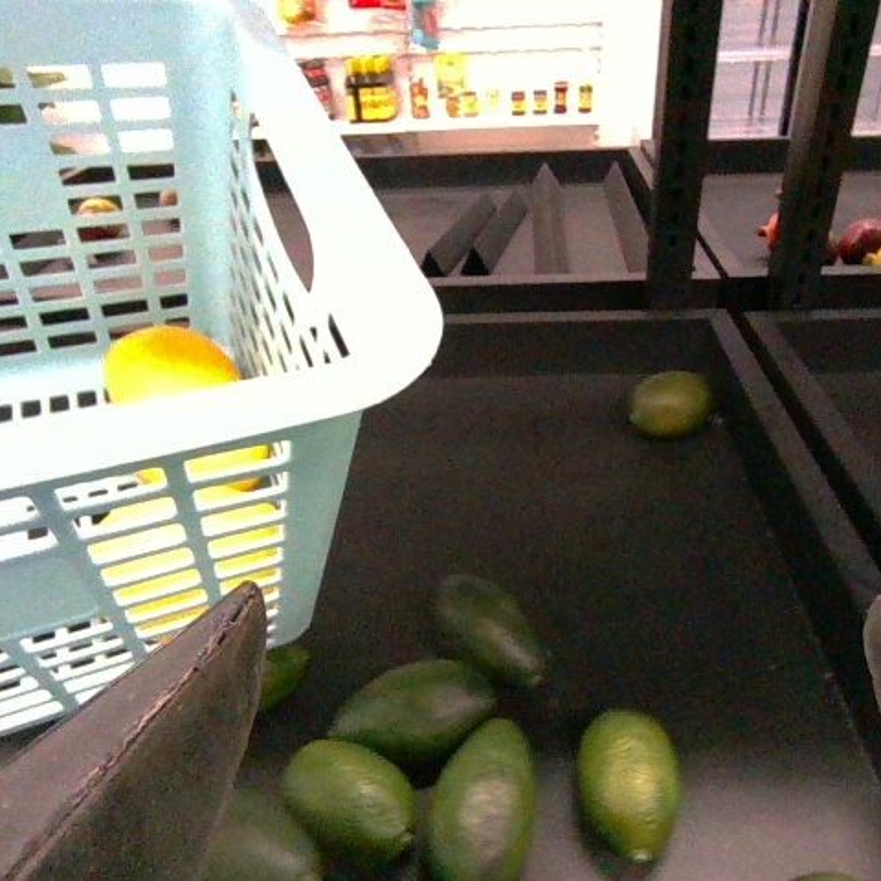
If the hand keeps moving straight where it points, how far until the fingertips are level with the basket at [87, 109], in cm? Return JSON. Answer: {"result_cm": 30.2}
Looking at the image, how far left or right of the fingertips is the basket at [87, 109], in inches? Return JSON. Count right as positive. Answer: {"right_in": -8.2}
